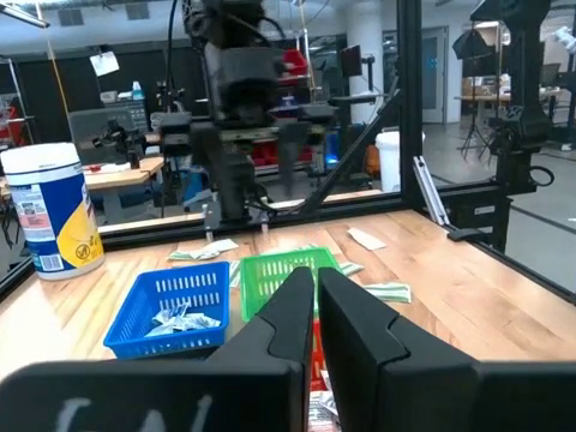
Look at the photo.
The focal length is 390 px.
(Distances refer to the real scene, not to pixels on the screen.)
pixel 124,132–pixel 7,79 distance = 1885 millimeters
pixel 130,21 depth from viewpoint = 3539 millimeters
pixel 214,345 camera distance = 342 millimeters
camera-to-pixel 405,211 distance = 768 millimeters
Euclidean distance pixel 130,21 to pixel 417,151 = 3666 millimeters
